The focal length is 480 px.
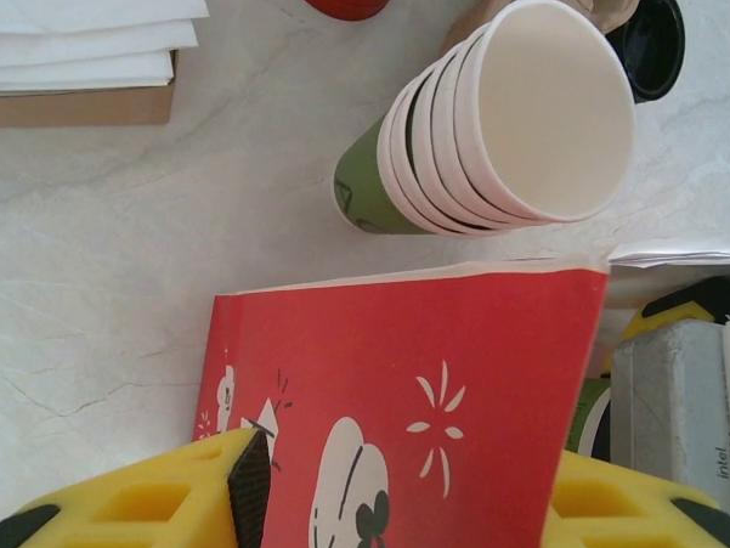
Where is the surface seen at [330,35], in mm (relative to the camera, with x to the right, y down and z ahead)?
(-24, -167, 331)

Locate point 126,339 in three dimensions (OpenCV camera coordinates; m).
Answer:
(-0.137, 0.038, 0.272)

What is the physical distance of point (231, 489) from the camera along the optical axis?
7.0cm

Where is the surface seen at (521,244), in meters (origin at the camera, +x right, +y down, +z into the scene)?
(0.131, -0.024, 0.401)

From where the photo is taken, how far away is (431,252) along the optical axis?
36.2 centimetres

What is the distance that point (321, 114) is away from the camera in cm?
32.7

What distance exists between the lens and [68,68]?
21.2 cm

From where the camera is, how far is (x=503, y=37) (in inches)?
7.41

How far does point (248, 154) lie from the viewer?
304 millimetres

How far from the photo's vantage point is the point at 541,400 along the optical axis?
6.1 centimetres

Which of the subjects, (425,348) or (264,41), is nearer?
(425,348)

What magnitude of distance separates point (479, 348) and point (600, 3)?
14.83 inches

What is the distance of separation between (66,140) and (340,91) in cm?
17.5

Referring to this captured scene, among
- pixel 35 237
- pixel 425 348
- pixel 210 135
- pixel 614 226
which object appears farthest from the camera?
pixel 614 226

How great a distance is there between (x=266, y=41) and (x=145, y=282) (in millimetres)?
174

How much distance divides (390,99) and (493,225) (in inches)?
7.32

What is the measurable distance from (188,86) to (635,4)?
316 mm

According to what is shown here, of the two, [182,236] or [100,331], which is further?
[182,236]

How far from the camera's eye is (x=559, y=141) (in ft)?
0.714

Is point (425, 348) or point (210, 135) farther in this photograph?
point (210, 135)

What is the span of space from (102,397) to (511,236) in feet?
1.039

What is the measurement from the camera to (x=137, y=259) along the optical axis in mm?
275

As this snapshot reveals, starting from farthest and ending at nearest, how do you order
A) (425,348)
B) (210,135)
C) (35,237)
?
1. (210,135)
2. (35,237)
3. (425,348)
